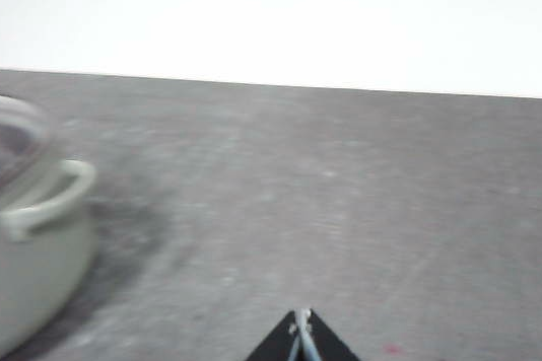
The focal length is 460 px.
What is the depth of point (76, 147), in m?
0.624
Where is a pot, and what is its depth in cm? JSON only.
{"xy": [19, 267], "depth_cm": 31.3}
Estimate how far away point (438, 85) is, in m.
0.736
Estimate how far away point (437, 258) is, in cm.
42.8
